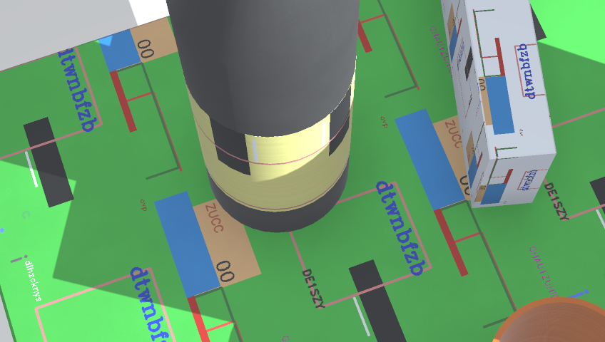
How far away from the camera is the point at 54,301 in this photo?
29.09 inches

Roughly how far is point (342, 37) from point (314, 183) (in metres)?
0.158

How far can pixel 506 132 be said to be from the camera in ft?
2.238

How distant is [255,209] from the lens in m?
0.716

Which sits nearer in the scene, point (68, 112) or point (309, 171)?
point (309, 171)

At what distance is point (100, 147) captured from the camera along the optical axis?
0.773 m

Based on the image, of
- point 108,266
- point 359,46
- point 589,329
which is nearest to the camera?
point 589,329

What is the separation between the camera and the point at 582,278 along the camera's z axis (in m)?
0.740

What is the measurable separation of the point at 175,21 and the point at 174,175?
23.6cm

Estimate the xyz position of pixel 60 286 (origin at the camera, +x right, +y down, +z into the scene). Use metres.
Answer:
(-0.145, 0.070, 0.742)

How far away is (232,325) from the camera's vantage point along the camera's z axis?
73.2 centimetres

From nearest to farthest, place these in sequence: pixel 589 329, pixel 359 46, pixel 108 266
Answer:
pixel 589 329 → pixel 108 266 → pixel 359 46

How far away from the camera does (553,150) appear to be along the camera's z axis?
2.225ft

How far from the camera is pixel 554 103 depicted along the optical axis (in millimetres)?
780

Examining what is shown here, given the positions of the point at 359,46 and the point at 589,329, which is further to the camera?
the point at 359,46

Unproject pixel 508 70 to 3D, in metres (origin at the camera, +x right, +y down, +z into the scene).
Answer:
(0.116, -0.057, 0.695)

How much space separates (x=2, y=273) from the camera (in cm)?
74.5

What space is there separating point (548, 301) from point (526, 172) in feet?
0.342

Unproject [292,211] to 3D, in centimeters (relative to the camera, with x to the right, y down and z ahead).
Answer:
(-0.6, 2.4, 71.9)

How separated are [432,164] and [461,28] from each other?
0.089 meters

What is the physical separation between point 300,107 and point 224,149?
76 mm

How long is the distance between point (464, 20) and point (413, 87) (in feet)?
0.255
